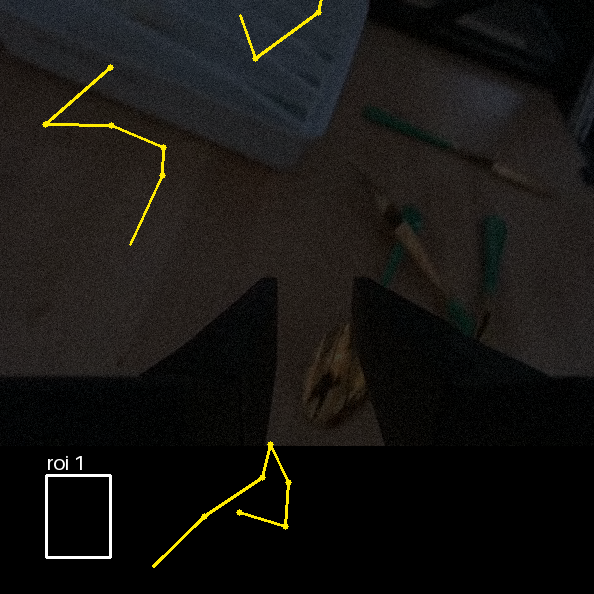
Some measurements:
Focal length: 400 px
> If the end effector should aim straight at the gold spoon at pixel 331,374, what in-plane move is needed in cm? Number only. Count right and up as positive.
+1.9, -9.9
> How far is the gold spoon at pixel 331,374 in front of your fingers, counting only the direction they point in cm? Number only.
8.6
